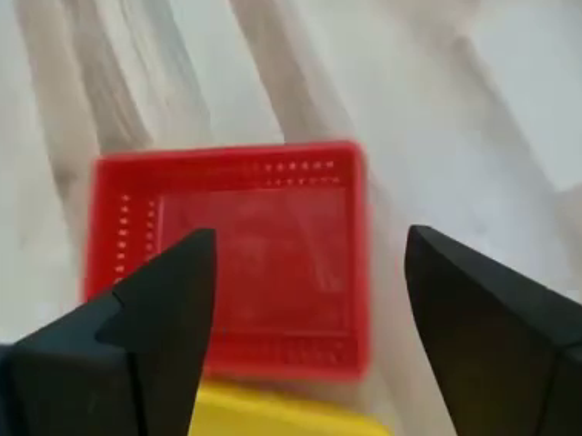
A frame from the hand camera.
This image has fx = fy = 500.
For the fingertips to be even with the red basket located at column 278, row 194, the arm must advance 17.7 cm.
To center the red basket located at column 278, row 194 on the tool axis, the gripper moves 0.1 cm right and 6.6 cm down.
